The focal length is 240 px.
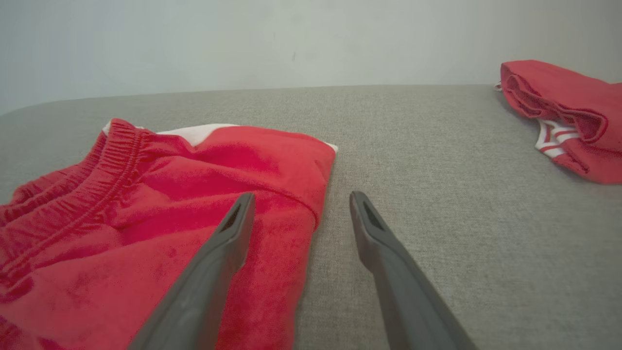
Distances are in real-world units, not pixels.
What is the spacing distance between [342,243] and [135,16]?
2.012ft

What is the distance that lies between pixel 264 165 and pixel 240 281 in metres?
0.067

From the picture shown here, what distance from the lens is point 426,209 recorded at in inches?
6.18

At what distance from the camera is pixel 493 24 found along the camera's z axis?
15.65 inches

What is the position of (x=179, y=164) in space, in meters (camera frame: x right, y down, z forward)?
(-0.082, -0.018, 0.145)

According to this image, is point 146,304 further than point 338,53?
No

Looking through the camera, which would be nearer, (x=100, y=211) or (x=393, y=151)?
(x=100, y=211)

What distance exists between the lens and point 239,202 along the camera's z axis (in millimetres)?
103

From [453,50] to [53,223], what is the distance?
58.3 cm

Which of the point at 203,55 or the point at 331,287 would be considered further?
the point at 203,55

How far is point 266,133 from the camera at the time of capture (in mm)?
163

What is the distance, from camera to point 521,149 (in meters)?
0.192

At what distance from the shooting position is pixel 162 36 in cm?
47.2

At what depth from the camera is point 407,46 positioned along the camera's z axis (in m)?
0.439

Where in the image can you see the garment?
(161,208)

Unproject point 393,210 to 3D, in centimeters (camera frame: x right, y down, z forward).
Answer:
(5.5, 1.1, 15.8)

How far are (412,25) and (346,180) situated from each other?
40.3cm

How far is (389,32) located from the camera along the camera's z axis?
1.404 feet
